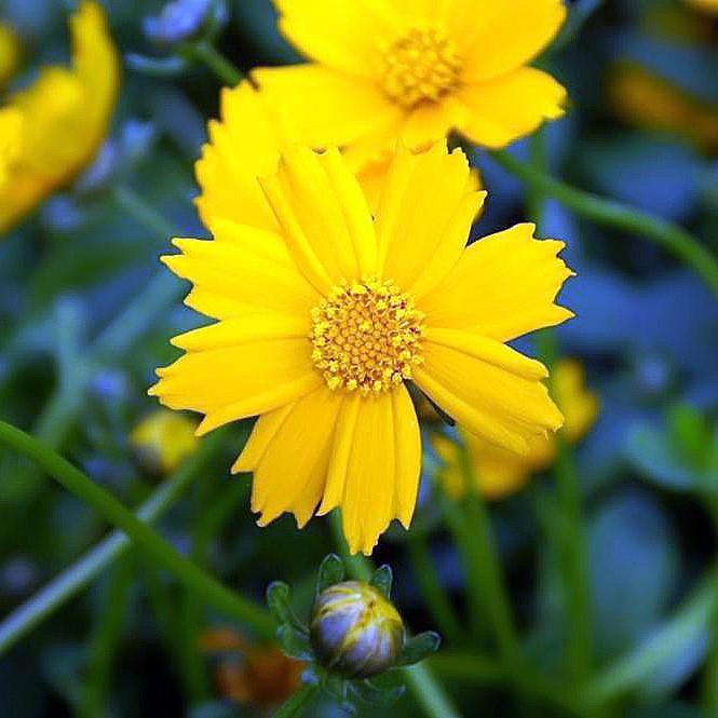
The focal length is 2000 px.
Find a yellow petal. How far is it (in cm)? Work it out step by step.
Location: (239, 380)
Endpoints: (152, 393), (312, 367)
Size in pixels = sqrt((312 - 152)^2 + (393 - 367)^2) = 162 px
Physical size: about 1.8 cm
Distance from the camera = focal length * physical size / size in pixels = 2000 * 1.8 / 162 = 22.2 cm
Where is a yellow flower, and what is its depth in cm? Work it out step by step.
Location: (361, 330)
Endpoints: (173, 408), (561, 243)
Size in pixels = sqrt((561 - 173)^2 + (408 - 243)^2) = 422 px
Physical size: about 4.8 cm
Distance from the camera = focal length * physical size / size in pixels = 2000 * 4.8 / 422 = 22.7 cm
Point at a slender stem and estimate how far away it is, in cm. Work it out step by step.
Location: (571, 543)
Endpoints: (549, 329), (584, 679)
Size in pixels = sqrt((584 - 549)^2 + (679 - 329)^2) = 352 px
Physical size: about 5.2 cm
Distance from the camera = focal length * physical size / size in pixels = 2000 * 5.2 / 352 = 29.5 cm
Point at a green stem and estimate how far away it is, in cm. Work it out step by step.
Location: (411, 673)
Endpoints: (329, 517), (444, 716)
Size in pixels = sqrt((444 - 329)^2 + (716 - 517)^2) = 230 px
Physical size: about 3.1 cm
Distance from the camera = focal length * physical size / size in pixels = 2000 * 3.1 / 230 = 27.0 cm
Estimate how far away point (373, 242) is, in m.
0.231
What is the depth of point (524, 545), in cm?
34.8
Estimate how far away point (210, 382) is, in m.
0.225
